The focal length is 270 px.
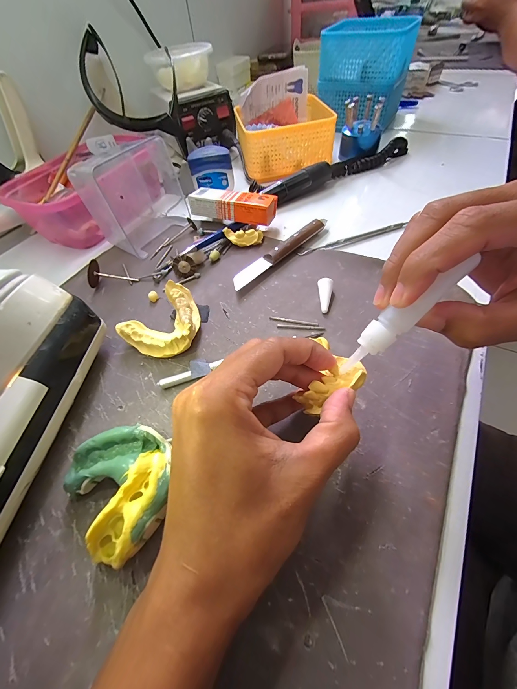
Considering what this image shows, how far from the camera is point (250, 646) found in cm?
12.8

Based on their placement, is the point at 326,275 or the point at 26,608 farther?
the point at 326,275

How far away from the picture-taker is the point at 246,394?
125 millimetres

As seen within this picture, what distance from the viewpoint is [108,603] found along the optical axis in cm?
14.3

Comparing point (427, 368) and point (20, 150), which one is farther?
point (20, 150)

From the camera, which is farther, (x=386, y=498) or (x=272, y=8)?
(x=272, y=8)

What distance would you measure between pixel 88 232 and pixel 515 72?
0.995 m

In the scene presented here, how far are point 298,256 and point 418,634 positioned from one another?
0.297 m

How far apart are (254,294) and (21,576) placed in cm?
25.3

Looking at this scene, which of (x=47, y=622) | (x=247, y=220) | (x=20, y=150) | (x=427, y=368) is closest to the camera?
(x=47, y=622)

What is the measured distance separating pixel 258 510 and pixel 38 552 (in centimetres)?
14.9

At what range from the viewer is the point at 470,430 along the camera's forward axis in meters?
0.181

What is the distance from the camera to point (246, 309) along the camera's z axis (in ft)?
0.863

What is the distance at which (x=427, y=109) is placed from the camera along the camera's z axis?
1.996 feet

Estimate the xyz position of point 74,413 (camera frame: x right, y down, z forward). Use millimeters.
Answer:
(-142, 54, 214)

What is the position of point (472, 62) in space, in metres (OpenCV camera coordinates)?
(0.551, -0.725, 0.717)

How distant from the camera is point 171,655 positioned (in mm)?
92

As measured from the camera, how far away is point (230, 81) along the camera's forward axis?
625 millimetres

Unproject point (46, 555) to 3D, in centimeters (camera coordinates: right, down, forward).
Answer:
(-12.4, 12.3, 15.9)

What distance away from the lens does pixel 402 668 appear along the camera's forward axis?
0.120 m

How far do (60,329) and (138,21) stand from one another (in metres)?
0.565

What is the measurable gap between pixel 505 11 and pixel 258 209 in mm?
1010

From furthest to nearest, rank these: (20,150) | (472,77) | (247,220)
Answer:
1. (472,77)
2. (20,150)
3. (247,220)
